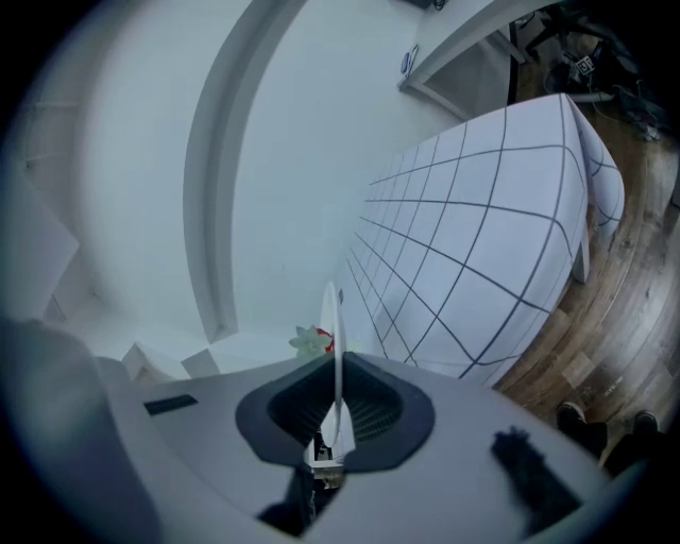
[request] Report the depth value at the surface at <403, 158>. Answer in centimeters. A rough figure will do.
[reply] It's 34 cm away.
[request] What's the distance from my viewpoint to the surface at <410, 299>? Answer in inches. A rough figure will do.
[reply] 9 in.
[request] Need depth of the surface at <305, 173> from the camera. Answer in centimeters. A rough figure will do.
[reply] Somewhere near 59 cm.
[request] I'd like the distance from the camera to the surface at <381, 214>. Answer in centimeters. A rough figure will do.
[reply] 42 cm from the camera.
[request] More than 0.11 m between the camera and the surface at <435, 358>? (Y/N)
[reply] Y
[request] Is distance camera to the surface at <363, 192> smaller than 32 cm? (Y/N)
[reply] N
